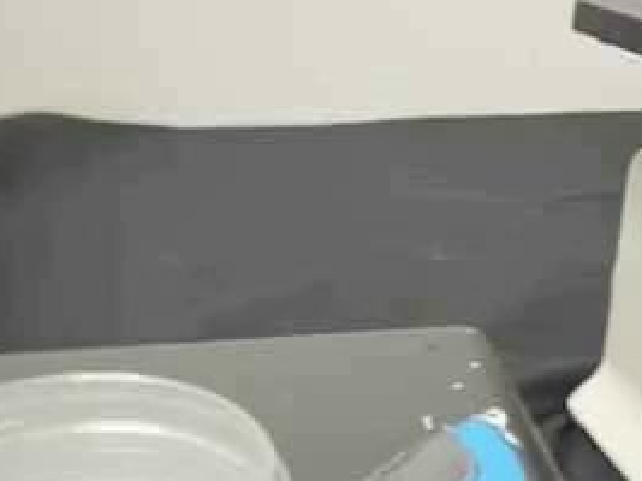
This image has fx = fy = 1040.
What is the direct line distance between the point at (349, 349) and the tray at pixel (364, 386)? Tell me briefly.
2.1 centimetres
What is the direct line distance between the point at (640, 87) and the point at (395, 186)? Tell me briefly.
34.8 centimetres
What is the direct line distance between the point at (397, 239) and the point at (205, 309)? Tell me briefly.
15.8 centimetres
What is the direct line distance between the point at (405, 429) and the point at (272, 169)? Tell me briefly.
65.9 centimetres
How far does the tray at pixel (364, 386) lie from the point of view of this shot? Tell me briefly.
Close to 24.7 centimetres.
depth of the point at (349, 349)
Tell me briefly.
Around 26.7 centimetres.
